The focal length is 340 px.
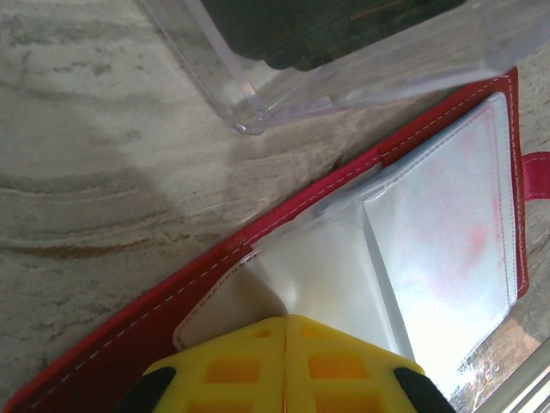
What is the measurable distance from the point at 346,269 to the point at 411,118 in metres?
0.048

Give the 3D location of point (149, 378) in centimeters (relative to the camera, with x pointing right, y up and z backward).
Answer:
(-2.3, -3.0, -5.9)

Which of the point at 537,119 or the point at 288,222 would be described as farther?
the point at 537,119

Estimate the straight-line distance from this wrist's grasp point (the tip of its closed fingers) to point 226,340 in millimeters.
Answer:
24

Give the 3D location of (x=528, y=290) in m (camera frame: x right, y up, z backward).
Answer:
(0.128, -0.043, -0.171)

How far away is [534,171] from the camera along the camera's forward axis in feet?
0.428

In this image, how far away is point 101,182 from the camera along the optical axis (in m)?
0.064

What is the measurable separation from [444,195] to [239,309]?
0.070 metres

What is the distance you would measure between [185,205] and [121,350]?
0.115ft

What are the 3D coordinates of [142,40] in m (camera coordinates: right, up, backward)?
(-0.025, 0.030, -0.061)

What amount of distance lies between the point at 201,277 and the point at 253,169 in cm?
2.8

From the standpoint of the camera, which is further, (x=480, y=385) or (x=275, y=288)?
(x=480, y=385)

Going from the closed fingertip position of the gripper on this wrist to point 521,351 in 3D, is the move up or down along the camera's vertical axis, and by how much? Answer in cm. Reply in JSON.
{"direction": "down", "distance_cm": 4.8}

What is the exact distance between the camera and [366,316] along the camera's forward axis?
0.104 m

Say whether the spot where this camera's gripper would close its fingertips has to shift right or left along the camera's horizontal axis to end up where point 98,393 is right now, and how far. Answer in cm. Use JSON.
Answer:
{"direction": "left", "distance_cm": 4.1}

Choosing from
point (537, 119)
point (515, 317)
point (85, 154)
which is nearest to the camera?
point (85, 154)

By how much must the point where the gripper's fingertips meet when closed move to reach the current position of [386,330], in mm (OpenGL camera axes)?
(34, -6, -17)

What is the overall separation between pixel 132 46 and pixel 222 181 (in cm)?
3.1

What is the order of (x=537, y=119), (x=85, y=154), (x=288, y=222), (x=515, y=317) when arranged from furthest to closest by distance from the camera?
(x=515, y=317)
(x=537, y=119)
(x=288, y=222)
(x=85, y=154)

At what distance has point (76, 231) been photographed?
0.064 metres

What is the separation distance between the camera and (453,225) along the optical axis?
109 mm

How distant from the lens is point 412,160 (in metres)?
0.094

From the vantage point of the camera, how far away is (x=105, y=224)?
0.218ft

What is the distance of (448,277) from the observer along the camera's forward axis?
116mm

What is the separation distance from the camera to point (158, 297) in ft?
0.245

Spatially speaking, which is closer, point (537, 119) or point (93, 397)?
point (93, 397)
